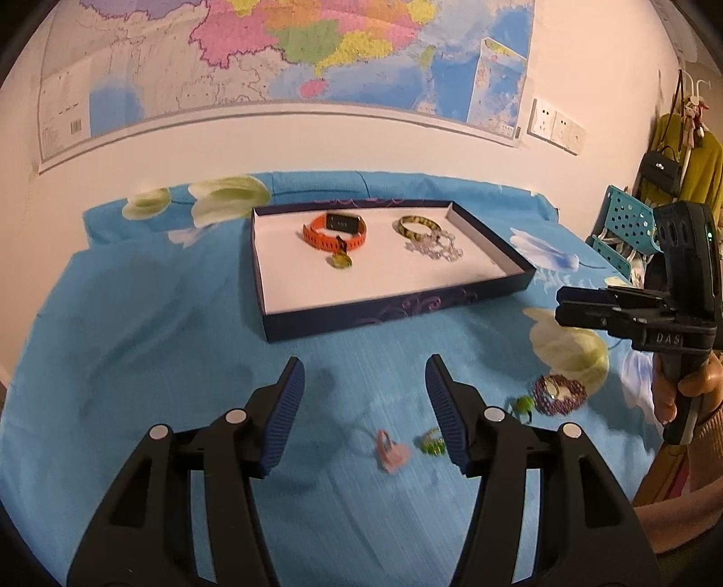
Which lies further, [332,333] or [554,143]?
[554,143]

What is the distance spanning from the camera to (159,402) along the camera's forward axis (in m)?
0.141

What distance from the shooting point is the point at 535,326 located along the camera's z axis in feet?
0.831

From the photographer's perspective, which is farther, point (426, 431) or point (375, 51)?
point (375, 51)

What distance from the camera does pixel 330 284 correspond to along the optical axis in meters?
0.262

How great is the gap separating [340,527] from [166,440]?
10.8cm

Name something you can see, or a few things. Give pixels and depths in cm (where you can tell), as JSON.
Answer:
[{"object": "blue floral cloth", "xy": [149, 343], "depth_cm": 17.3}, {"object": "pink heart-shaped ring", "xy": [391, 449]}]

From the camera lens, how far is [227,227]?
313 mm

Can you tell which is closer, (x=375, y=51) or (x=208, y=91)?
(x=208, y=91)

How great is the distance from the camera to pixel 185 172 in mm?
322

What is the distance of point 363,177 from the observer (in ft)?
1.364

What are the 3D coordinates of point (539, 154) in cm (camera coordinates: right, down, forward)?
(42.1, -32.6, 50.8)

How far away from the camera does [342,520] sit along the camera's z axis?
112mm

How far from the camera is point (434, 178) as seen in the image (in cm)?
46.3

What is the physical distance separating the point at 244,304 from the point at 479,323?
8.50 inches

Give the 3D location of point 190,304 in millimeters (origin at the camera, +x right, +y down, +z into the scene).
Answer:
(-155, 12, 214)

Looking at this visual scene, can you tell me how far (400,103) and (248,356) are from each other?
413 mm
